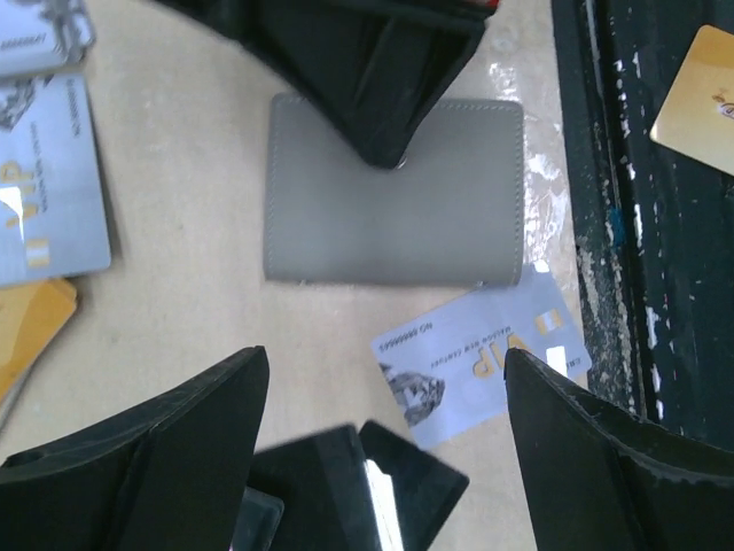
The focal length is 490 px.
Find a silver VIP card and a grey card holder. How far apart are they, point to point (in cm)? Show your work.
Silver VIP card: at (29, 207), depth ≈ 19.8 cm
Grey card holder: at (418, 224), depth ≈ 21.1 cm
Offset across the image ≈ 15.9 cm
Depth offset = 21.1 − 19.8 = 1.3 cm
Total distance = √(offset across the image² + depth offset²) = √(15.9² + 1.3²) = 16.0 cm
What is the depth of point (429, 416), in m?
0.22
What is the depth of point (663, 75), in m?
0.21
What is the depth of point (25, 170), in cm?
20.0
